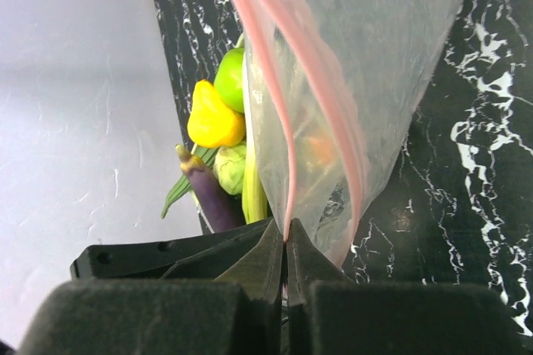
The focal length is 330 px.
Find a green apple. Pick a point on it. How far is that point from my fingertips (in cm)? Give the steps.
Where the fingertips would meet: at (285, 226), depth ≈ 14.9 cm
Green apple: at (228, 81), depth ≈ 38.4 cm
Ahead = object depth - fingertip depth = 38.4 - 14.9 = 23.5 cm
Right of the fingertips ≈ -7.0 cm
Down from the fingertips ≈ -14.0 cm
Distance = sqrt(ahead^2 + right^2 + down^2) = sqrt(23.5^2 + (-7.0)^2 + (-14.0)^2) = 28.2 cm
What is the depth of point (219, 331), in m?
0.035
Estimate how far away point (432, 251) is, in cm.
36.7
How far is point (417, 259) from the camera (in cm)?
38.1
